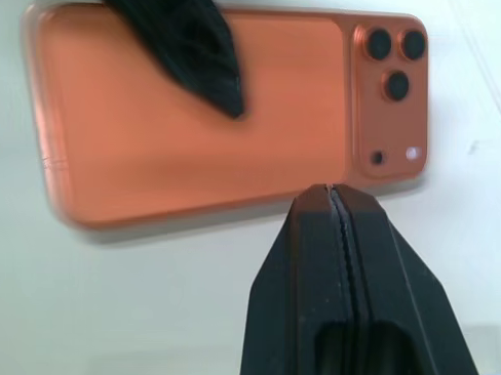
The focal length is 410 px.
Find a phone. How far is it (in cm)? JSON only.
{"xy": [330, 60], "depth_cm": 16.7}
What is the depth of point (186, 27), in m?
0.127
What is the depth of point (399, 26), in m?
0.179
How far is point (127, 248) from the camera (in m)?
0.154
